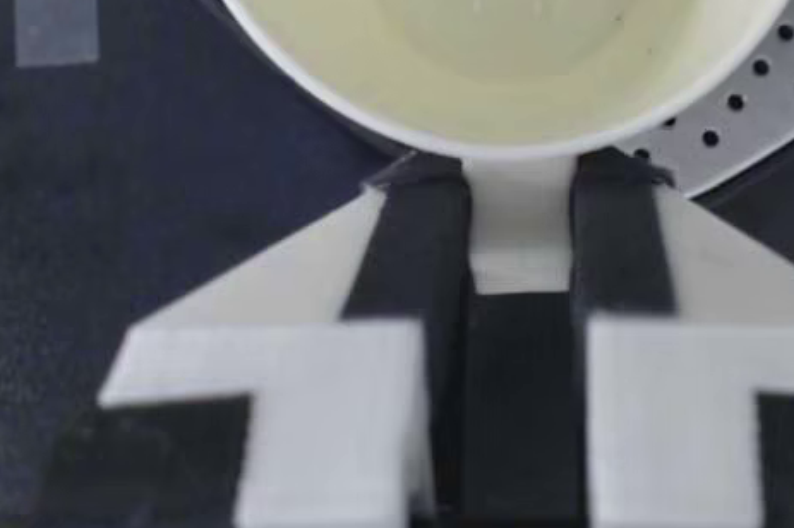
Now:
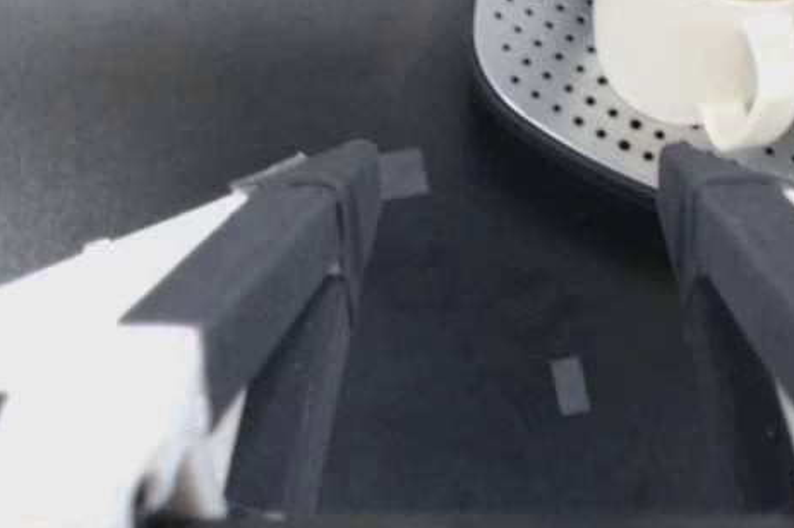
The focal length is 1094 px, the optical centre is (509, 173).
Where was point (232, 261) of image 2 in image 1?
on the gripper
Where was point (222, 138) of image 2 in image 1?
out of view
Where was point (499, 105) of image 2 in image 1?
out of view
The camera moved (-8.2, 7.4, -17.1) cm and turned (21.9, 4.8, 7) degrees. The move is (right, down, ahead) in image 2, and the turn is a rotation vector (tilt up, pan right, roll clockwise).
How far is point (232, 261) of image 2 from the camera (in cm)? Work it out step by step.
Match in image 1: it moves with the camera, so can't triangulate
Estimated depth ≈ 8.3 cm
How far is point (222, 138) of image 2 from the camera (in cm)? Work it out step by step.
Match in image 1: out of view, so can't triangulate
Estimated depth ≈ 40.7 cm
